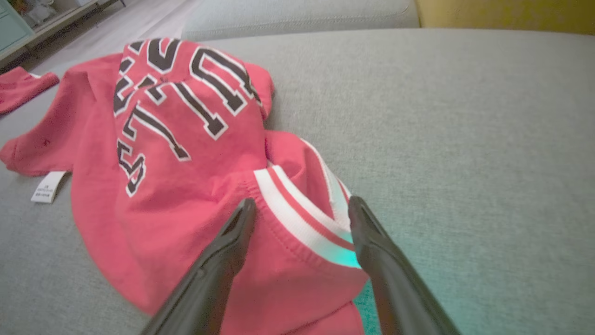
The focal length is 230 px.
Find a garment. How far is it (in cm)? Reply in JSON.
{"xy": [168, 150], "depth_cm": 13.1}
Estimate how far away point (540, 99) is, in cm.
18.7
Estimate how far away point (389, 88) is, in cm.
21.3
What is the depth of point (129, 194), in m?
0.125
